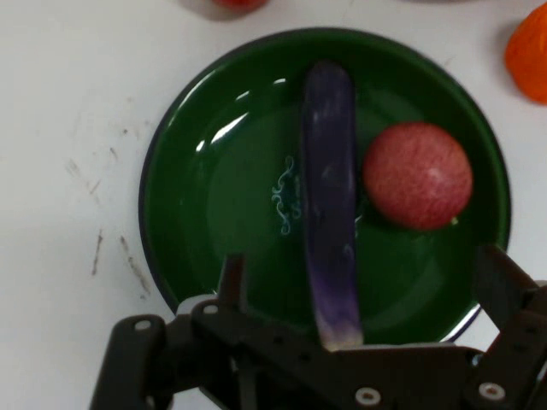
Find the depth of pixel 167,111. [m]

0.341 meters

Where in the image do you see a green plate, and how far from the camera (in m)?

214,187, 0.351 meters

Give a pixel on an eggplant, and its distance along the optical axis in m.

329,205, 0.302 meters

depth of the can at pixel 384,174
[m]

not in this picture

